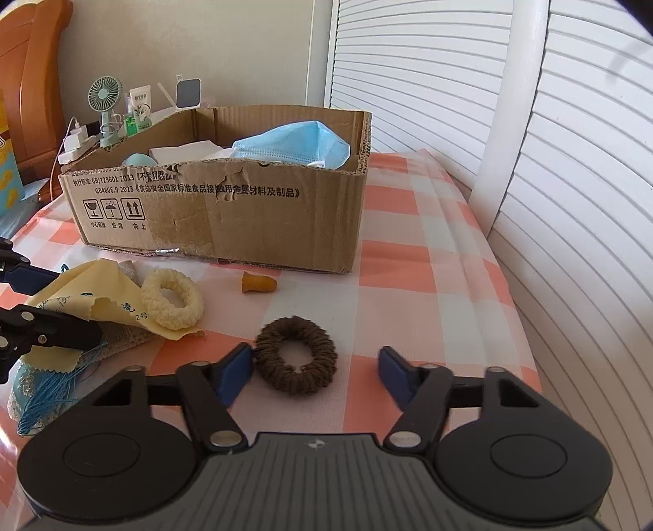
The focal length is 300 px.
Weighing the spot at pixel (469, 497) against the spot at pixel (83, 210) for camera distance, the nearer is the spot at pixel (469, 497).
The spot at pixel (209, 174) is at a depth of 6.6 inches.
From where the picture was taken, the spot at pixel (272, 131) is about 11.3 inches away.
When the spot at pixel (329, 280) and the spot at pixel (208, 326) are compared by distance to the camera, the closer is the spot at pixel (208, 326).
